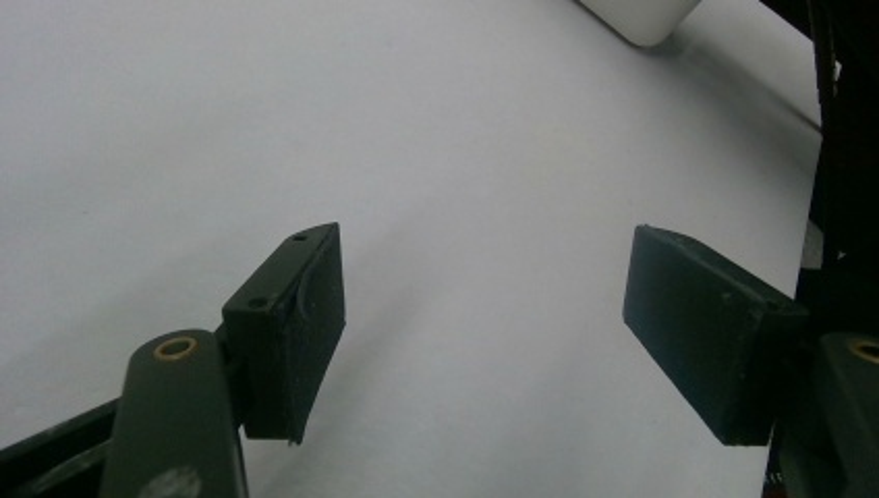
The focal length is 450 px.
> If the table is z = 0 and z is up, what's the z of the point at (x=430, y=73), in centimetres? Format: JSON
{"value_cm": 0.0}
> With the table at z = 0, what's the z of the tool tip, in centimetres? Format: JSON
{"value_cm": 5.5}
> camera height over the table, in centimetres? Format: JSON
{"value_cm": 14.8}
